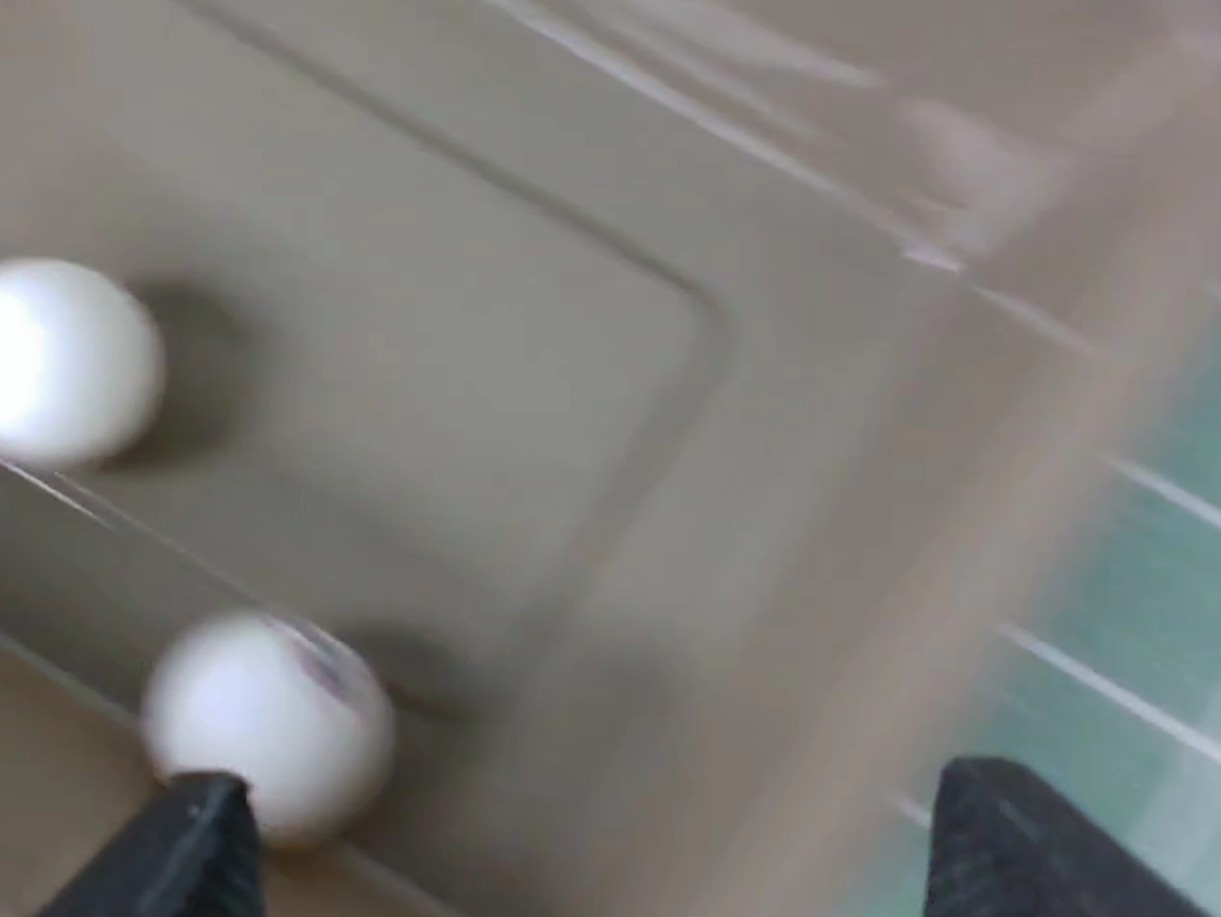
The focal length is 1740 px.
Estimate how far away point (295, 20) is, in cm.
35.1
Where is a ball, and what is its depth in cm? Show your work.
Position in the image: (43, 365)
Edges: (44, 261), (44, 467)
Apparent size = 467 − 261 = 206 px
True size ≈ 3.8 cm
Distance = focal length × true size ÷ apparent size = 1740 × 3.8 ÷ 206 = 32.1 cm
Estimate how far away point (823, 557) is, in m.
0.328
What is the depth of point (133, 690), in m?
0.333
